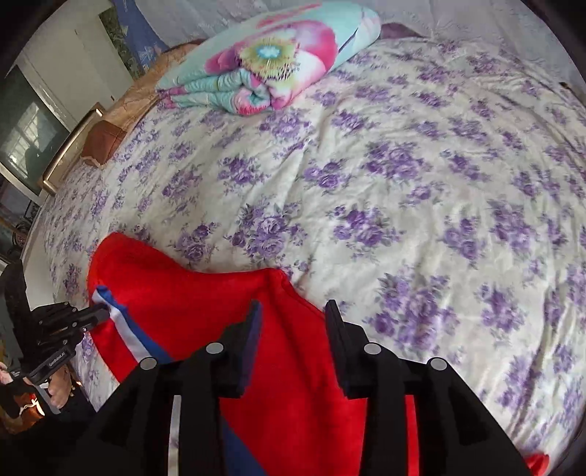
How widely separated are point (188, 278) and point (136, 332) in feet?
0.33

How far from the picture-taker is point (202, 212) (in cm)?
23.7

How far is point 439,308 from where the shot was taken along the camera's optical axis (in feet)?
0.51

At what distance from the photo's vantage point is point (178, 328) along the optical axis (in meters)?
0.19

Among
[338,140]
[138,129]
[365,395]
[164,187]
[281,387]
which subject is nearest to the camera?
[365,395]

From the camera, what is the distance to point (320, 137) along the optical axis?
0.853ft

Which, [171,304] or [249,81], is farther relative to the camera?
[249,81]

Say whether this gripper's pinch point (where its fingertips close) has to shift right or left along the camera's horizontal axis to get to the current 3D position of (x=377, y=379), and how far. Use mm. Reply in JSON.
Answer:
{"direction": "right", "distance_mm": 26}

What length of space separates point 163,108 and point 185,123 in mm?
185

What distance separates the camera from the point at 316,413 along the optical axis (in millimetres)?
142

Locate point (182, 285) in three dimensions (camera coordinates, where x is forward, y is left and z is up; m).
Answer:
(0.192, 0.105, -0.034)

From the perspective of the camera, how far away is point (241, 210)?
23.9cm

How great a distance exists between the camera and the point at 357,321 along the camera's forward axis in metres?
0.17

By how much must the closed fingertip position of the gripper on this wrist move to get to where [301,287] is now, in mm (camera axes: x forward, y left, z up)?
(66, -5, 3)

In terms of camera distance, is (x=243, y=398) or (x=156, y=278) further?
(x=156, y=278)

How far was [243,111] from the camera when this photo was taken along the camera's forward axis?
0.29 m

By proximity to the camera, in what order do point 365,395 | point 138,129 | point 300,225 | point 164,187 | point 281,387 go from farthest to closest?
point 138,129
point 164,187
point 300,225
point 281,387
point 365,395

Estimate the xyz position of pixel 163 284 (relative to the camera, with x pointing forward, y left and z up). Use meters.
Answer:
(0.191, 0.126, -0.034)

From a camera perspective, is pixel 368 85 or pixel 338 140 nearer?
pixel 338 140

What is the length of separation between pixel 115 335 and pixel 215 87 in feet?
1.33

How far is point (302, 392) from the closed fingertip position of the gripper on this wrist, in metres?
0.08

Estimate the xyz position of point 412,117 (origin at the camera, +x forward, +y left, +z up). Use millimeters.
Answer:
(250, -168, 189)

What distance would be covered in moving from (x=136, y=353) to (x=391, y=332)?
0.26m

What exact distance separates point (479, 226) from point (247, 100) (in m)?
0.34

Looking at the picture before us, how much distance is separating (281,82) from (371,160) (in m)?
0.17

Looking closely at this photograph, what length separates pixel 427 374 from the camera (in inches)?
2.43

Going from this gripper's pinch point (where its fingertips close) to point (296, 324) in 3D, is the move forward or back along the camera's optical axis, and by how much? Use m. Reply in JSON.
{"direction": "forward", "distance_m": 0.038}
